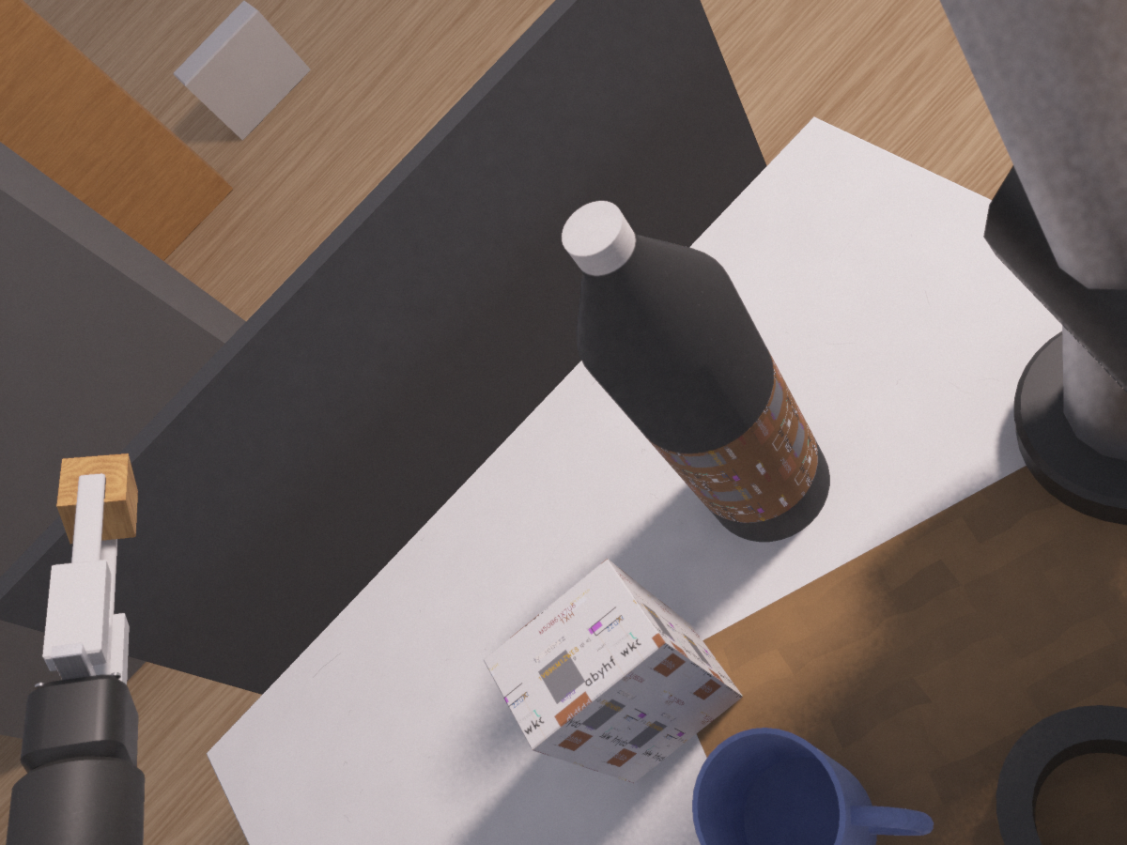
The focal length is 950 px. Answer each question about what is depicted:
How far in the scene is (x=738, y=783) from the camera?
567mm

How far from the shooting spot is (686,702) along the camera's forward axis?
0.575 m

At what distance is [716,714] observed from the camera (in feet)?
2.019

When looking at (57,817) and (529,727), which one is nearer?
(57,817)

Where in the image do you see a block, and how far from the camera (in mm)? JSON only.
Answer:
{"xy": [115, 494], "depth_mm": 508}

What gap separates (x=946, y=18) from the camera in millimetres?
1675

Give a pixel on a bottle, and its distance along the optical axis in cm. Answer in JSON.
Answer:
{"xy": [694, 376], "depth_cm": 46.8}

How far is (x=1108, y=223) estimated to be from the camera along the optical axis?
0.351 metres

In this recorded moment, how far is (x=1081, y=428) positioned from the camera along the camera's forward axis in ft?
1.804

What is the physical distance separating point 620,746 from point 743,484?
0.573 ft

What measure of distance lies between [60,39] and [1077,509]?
218.4cm

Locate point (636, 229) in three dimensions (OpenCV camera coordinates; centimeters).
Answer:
(7.2, -19.0, 93.0)

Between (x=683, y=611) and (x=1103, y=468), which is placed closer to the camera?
(x=1103, y=468)

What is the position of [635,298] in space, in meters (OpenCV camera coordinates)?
(0.034, -0.059, 0.445)

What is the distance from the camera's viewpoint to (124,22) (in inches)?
124.60

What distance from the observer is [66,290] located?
1.352 meters

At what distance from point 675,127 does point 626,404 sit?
47.5 centimetres

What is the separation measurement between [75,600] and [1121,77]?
0.469 m
